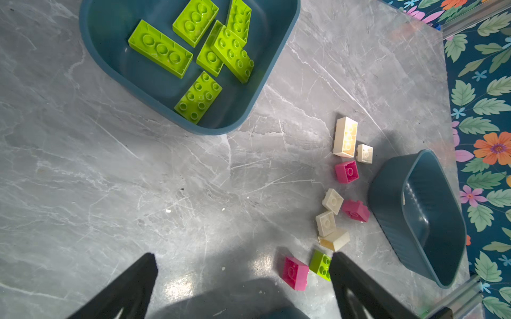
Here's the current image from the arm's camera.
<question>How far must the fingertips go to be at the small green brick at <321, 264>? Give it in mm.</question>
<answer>245</answer>
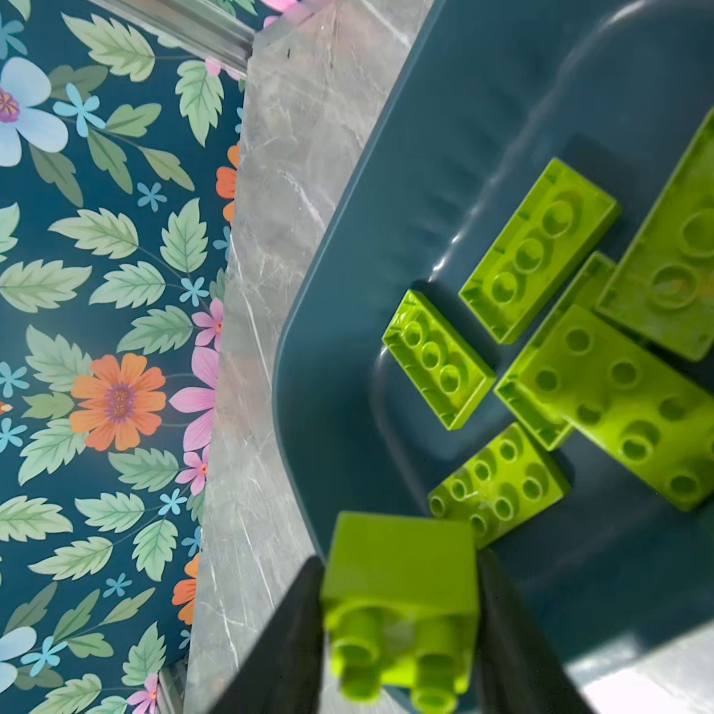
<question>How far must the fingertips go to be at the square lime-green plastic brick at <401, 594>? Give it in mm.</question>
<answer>17</answer>
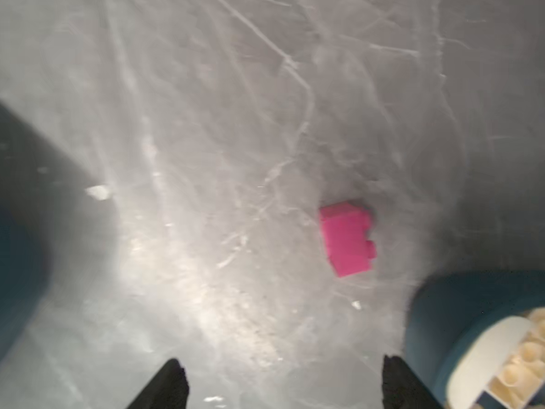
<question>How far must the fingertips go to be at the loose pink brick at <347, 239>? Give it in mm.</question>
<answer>84</answer>
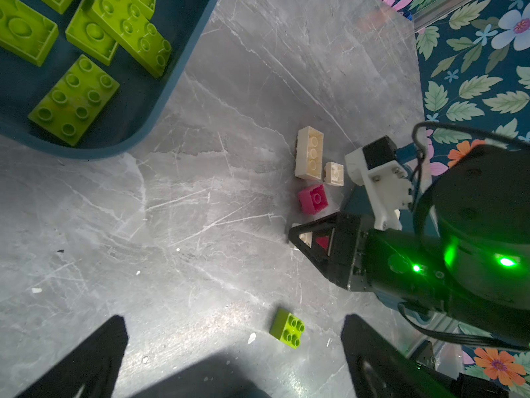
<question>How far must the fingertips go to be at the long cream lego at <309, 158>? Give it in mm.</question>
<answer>254</answer>
